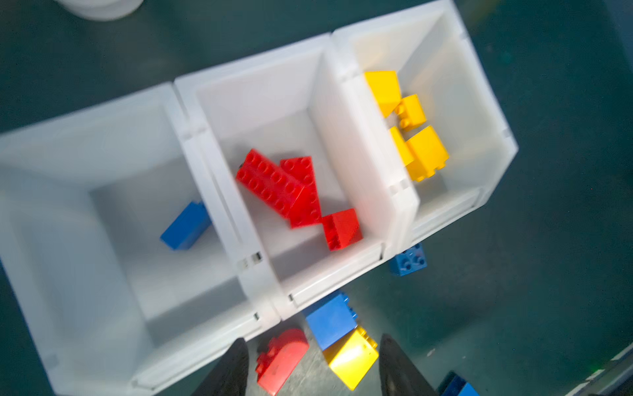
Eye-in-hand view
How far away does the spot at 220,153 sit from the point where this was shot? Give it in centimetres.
about 14.8cm
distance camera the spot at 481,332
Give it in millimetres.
about 256mm
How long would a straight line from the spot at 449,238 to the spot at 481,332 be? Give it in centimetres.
about 10.7cm
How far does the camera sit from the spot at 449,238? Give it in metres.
about 0.260m
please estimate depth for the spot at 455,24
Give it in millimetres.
about 194mm
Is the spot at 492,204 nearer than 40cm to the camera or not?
yep
